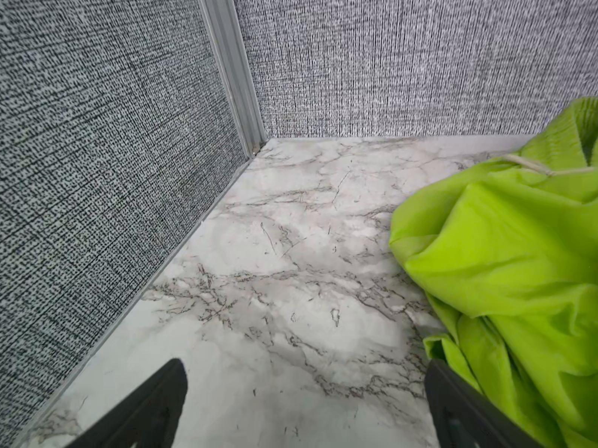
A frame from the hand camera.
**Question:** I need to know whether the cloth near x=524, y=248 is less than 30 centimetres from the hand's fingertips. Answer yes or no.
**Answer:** Yes.

